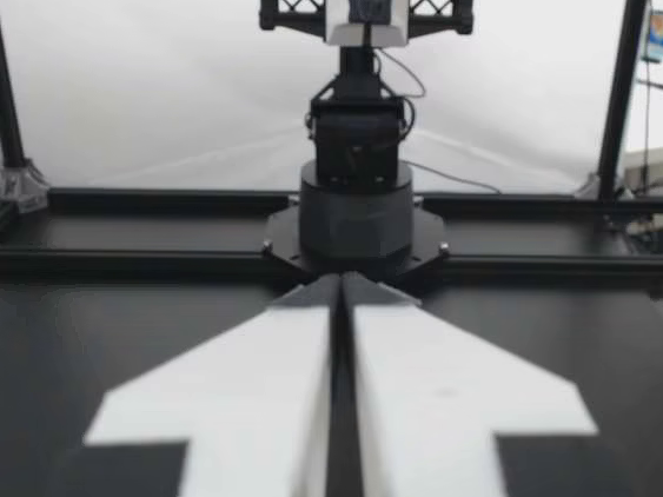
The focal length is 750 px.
1. Give the depth of pixel <642, 320> relative to the camera. Give it in cm. Roughly is fine.
70 cm
2. Tell me how far into the scene pixel <337, 429> sits, measured from the camera. Give it in cm. Roughly is fine.
57 cm
3. Find the distance between pixel <42, 353> and the camera. Give it in cm. Roughly is fine.
66 cm
4. Which sits in front relative to the camera, pixel <34, 117> or pixel <319, 256>?
pixel <319, 256>
5. Which lies at the greater depth: pixel <556, 300> or pixel <305, 78>?
pixel <305, 78>
6. What distance separates pixel <305, 78> from pixel <34, 117> (cm)? Roughly is fine.
36 cm
7. What is the distance between pixel <556, 300> and pixel <42, 353>, measured point to point (cm)? Roughly is fine.
48 cm
8. Could you work out the distance between pixel <642, 320> and pixel <337, 429> (cm)? Roughly is fine.
32 cm
